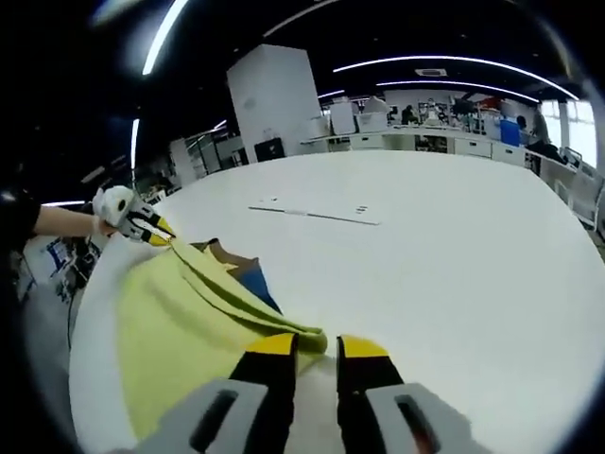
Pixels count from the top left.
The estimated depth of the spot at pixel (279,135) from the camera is 8 feet.
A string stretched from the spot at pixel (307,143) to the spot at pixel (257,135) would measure 3 feet.
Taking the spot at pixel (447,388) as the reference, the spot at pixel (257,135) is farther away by 8 feet.
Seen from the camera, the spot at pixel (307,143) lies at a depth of 8 feet.
